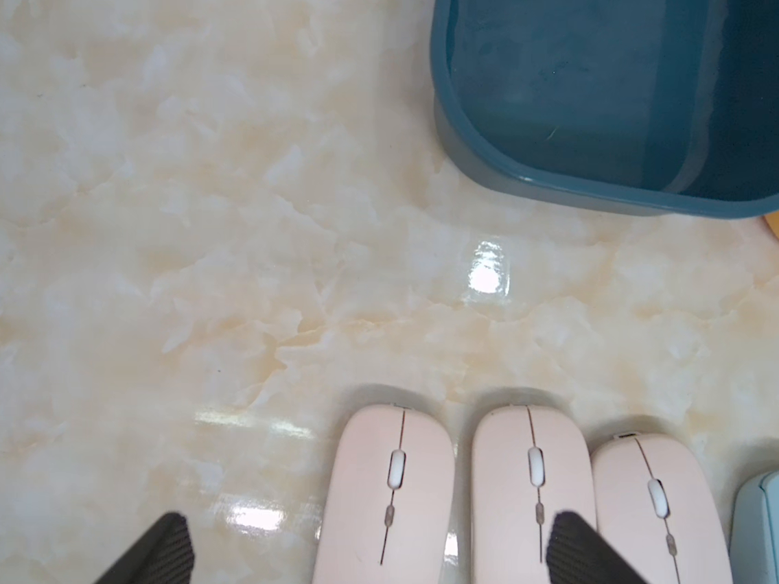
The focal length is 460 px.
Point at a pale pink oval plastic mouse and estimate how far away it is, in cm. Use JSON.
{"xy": [386, 528], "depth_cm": 20.5}
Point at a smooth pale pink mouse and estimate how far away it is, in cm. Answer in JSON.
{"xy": [660, 525], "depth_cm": 21.1}
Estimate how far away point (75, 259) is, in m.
0.230
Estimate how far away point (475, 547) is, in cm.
21.1
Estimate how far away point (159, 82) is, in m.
0.234
